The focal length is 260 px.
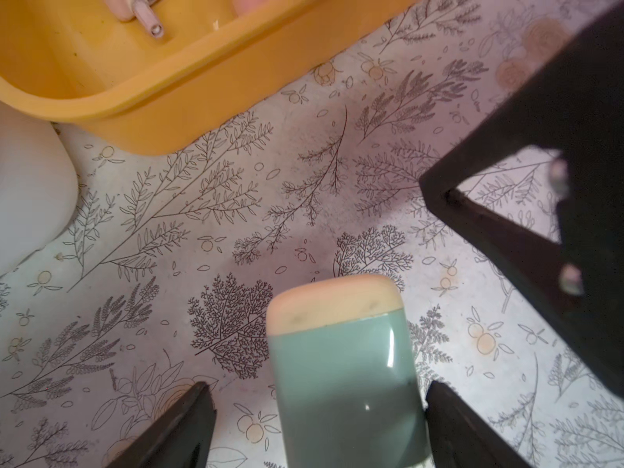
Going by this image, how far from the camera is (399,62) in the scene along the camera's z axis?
19.1 centimetres

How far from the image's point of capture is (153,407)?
0.159 meters

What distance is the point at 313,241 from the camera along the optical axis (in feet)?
0.564

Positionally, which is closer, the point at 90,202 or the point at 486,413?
the point at 486,413

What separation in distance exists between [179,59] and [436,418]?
161 millimetres

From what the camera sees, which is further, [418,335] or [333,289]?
[418,335]

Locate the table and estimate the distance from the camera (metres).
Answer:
(322,182), 0.178 metres

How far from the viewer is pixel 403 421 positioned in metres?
0.079

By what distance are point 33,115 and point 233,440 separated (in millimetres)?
181

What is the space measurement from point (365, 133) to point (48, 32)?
0.232m

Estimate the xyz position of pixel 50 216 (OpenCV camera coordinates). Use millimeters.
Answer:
(-152, -9, 158)

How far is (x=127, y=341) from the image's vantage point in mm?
166

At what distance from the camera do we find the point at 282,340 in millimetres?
82

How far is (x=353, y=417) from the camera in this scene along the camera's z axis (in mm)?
79

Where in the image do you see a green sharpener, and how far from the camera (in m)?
[343, 376], 0.080 m

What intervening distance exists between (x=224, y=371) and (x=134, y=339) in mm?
60

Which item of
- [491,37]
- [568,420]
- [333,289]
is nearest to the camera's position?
[333,289]

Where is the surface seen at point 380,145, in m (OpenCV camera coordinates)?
(0.048, -0.057, 0.181)

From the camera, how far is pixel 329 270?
6.63 inches
